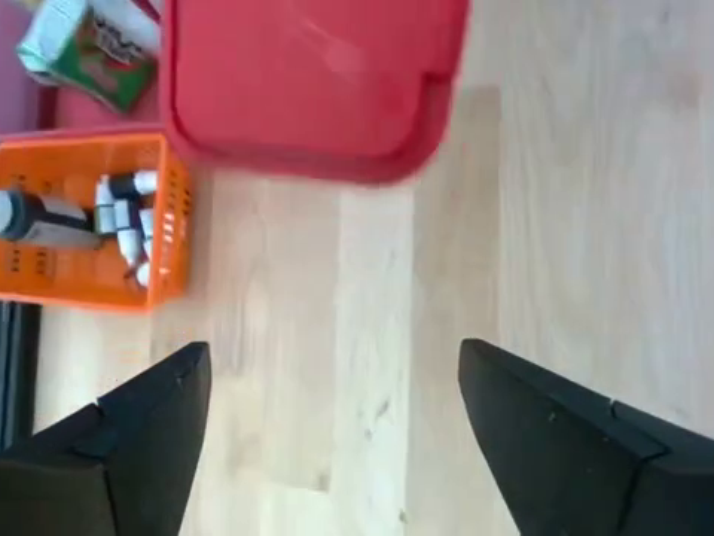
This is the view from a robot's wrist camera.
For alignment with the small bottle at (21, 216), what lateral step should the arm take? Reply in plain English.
To be in line with the small bottle at (21, 216), the fingertips should slide 0.181 meters left.
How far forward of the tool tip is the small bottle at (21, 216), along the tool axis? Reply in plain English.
To be level with the small bottle at (21, 216), the gripper must still advance 0.202 meters.
